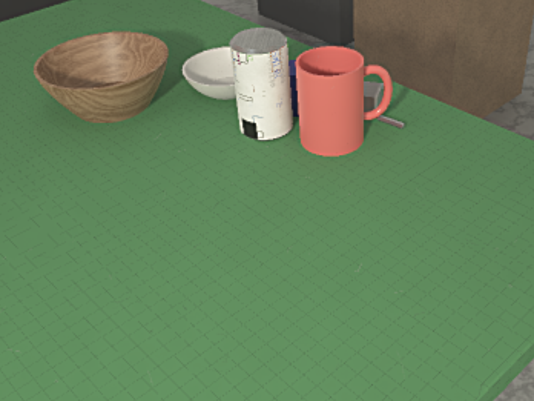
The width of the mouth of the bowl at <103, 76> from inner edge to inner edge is 15.9 cm.
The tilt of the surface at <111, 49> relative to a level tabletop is 65°.
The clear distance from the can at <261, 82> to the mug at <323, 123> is 1.4 cm.
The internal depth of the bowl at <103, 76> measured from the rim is 5.9 cm.
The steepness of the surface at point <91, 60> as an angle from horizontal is 62°.
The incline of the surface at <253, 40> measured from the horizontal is 0°.
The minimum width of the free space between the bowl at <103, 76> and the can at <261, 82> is 10.7 cm.
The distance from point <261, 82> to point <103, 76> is 29.2 cm.
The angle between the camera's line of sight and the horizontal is 37°.
